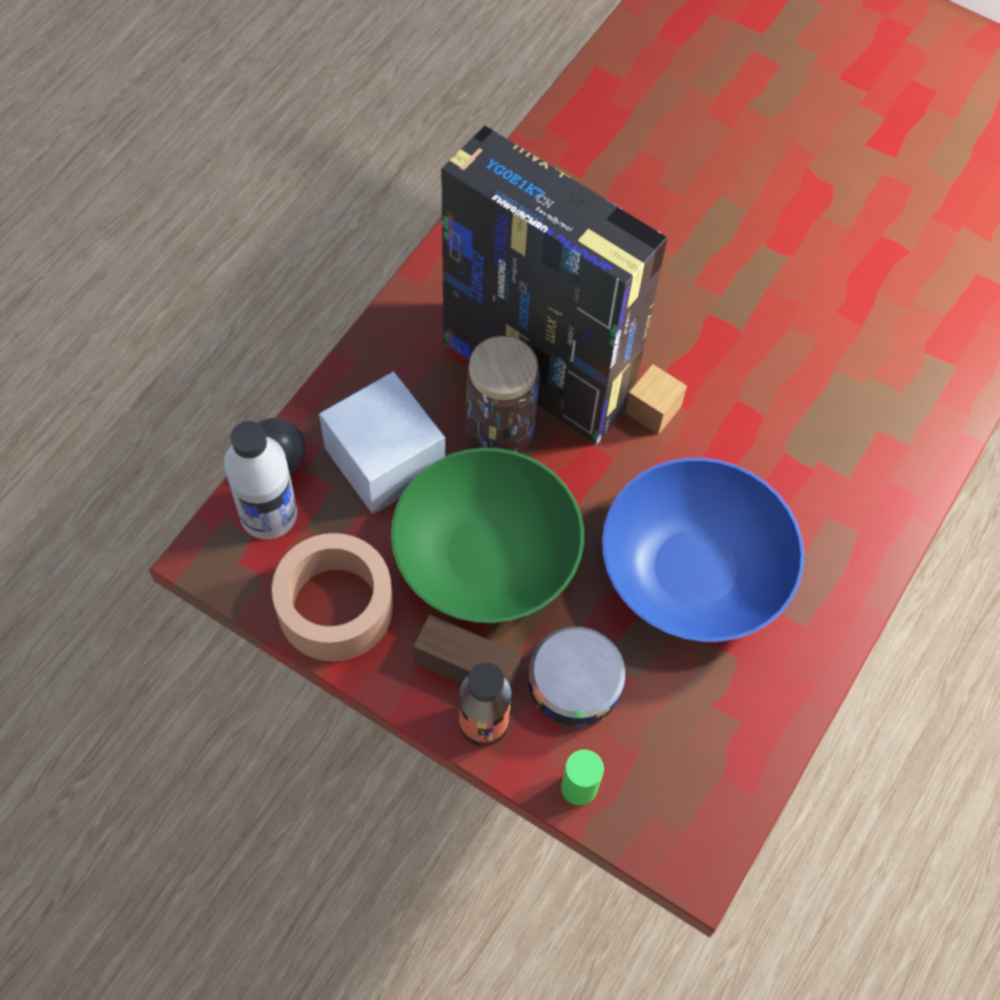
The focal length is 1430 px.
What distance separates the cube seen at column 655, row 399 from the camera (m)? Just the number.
1.38
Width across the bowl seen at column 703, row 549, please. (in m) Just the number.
0.18
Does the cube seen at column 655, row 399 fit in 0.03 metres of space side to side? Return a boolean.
false
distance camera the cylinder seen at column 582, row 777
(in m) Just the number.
1.19
